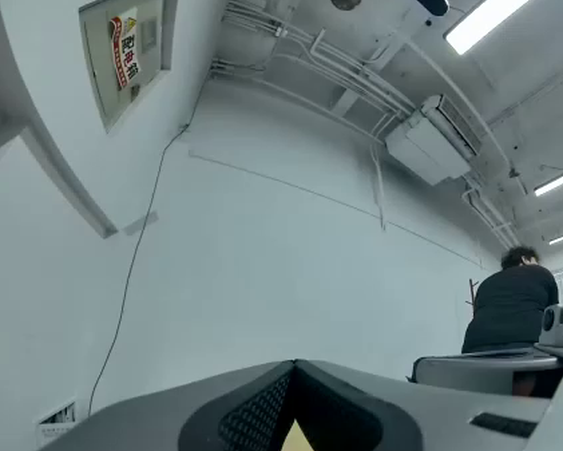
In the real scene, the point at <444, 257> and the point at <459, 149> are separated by 1.23 m, point to point.
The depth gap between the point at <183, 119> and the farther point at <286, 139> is 0.36 m.
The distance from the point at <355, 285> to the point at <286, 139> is 1.28 m.
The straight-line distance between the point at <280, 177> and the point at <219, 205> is 0.49 m.
